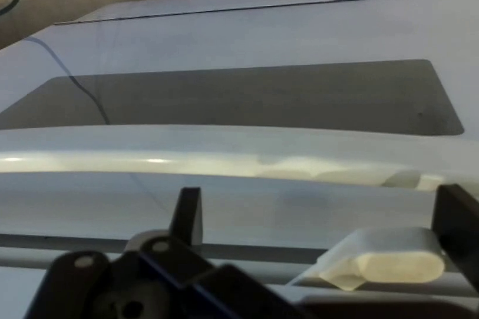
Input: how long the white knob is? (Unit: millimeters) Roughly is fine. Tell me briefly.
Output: Somewhere around 50 mm.
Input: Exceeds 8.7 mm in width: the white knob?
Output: yes
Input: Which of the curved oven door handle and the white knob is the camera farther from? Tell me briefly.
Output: The curved oven door handle is deeper.
